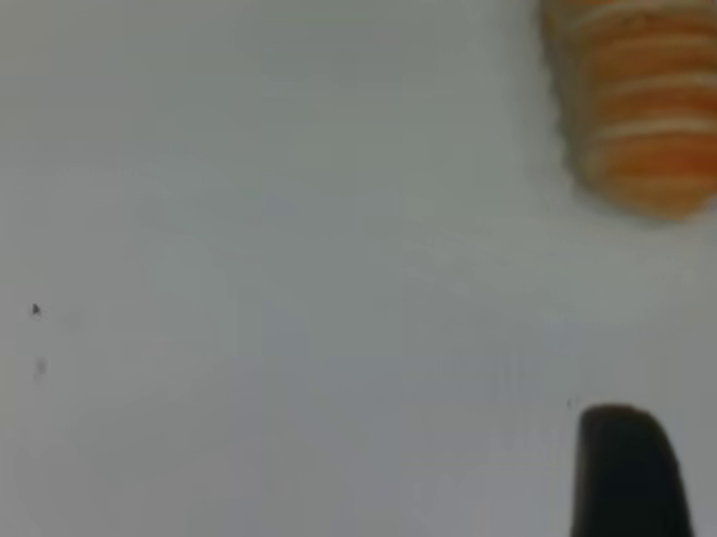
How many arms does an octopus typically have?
An octopus typically has eight arms.
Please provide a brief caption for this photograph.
An orange, striped item rests on a pale surface, with a dark gripper tip visible nearby.
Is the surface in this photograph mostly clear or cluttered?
The surface is mostly clear.
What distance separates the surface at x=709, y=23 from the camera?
about 47.4 centimetres
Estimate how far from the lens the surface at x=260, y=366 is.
about 47.6 centimetres
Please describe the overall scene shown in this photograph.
The photograph shows a plain, greyish-white surface marked by a few small dark specks. A blurry orange object with pale stripes is partly visible at the upper right. A dark, rounded tip, likely part of the gripper, extends into view from the bottom edge towards the right.
